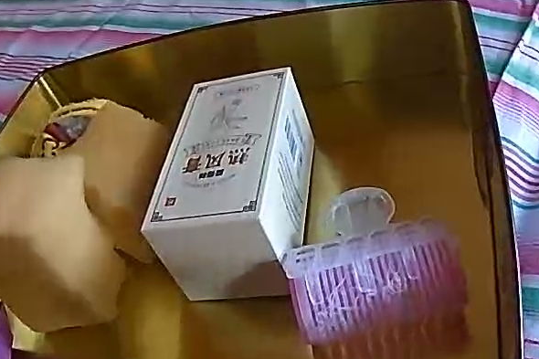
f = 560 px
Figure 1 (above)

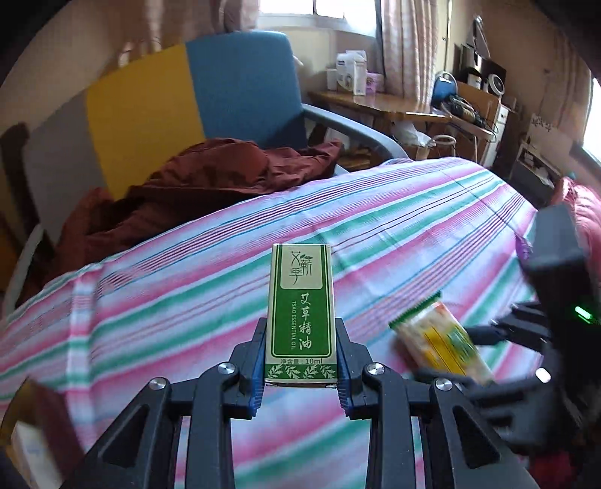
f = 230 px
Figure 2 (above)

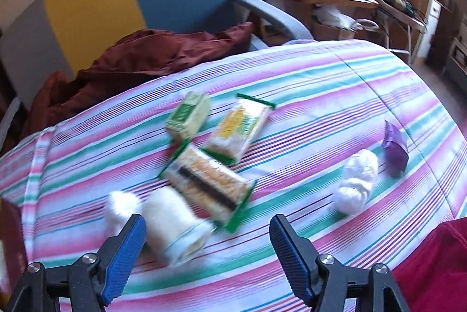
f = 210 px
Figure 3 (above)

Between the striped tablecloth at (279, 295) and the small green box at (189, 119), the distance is 22.9 cm.
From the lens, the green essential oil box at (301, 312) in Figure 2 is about 10.0 cm away.
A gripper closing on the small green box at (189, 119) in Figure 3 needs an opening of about 4.2 cm.
